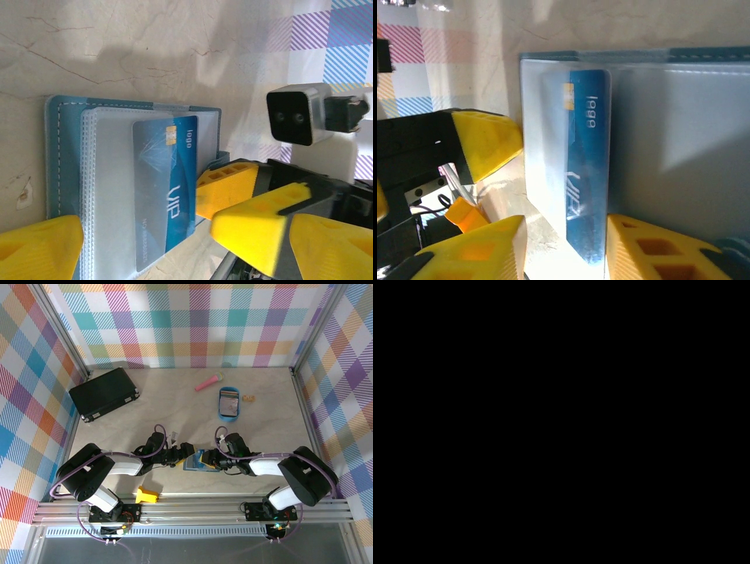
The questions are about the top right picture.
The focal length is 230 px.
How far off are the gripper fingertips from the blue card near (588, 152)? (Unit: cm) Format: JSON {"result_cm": 3.3}
